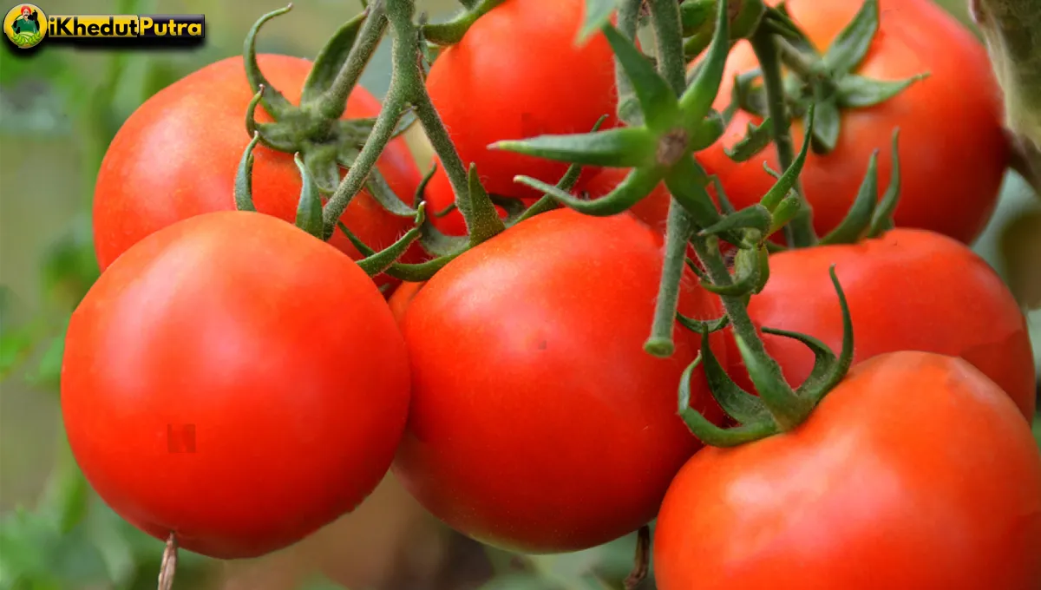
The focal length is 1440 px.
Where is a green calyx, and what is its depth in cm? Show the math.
Position in the image: (766, 382)
Edges: (683, 419), (852, 344)
Span in pixels = √((852 - 683)² + (419 - 344)²) = 185 px
Real span ≈ 3.8 cm
Distance = focal length · real span / span in pixels = 1440 · 3.8 / 185 = 29.6 cm
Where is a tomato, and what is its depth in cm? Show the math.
Position in the image: (233, 383)
Edges: (62, 380), (408, 390)
Span in pixels = √((408 - 62)² + (390 - 380)²) = 346 px
Real span ≈ 6.8 cm
Distance = focal length · real span / span in pixels = 1440 · 6.8 / 346 = 28.3 cm
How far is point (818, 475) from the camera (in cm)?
27.6
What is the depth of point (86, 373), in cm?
28.2
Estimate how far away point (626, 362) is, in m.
0.300
